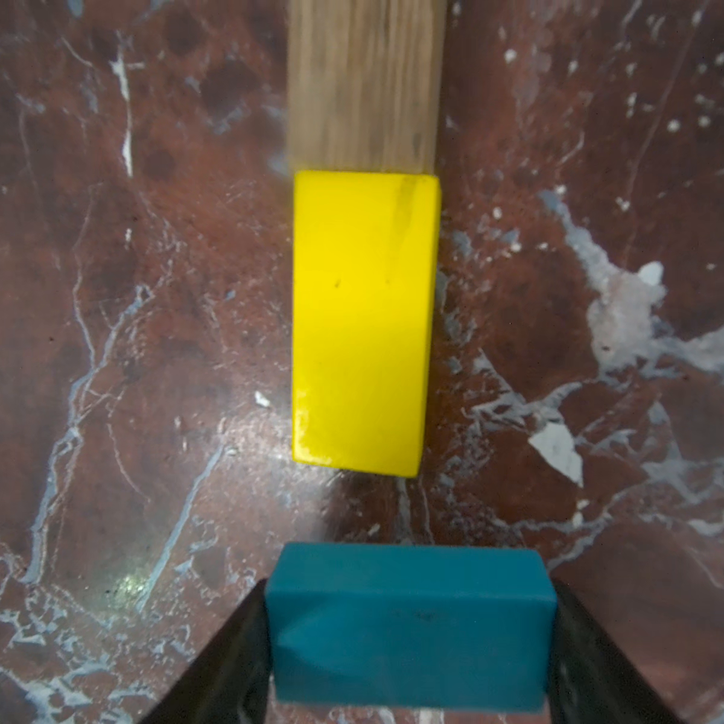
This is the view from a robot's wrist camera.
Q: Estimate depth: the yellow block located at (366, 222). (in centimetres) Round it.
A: 8 cm
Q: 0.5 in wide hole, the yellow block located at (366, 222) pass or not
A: No
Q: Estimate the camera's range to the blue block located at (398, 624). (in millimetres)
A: 84 mm
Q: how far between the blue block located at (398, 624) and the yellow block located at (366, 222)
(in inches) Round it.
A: 3 in
